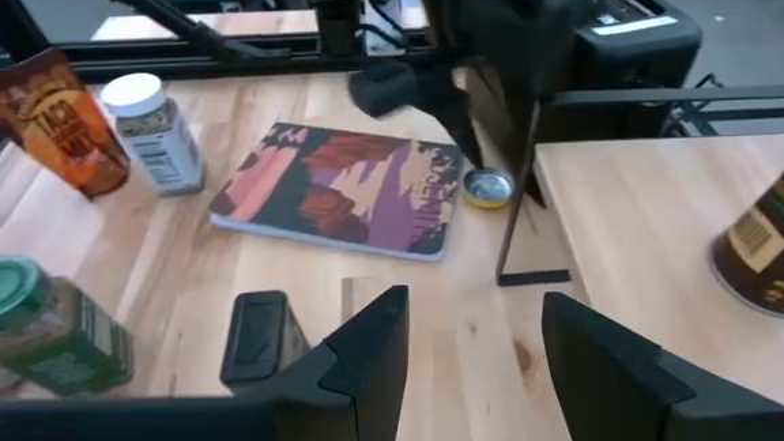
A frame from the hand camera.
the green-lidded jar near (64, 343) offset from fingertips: left: 23.6 cm, down: 9.9 cm and forward: 12.6 cm
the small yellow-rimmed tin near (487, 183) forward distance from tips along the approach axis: 33.7 cm
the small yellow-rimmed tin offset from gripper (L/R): right: 3.8 cm
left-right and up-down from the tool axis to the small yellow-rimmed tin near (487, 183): right: 3.8 cm and down: 5.3 cm
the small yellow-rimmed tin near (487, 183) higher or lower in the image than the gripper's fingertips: higher
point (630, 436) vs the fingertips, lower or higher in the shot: lower
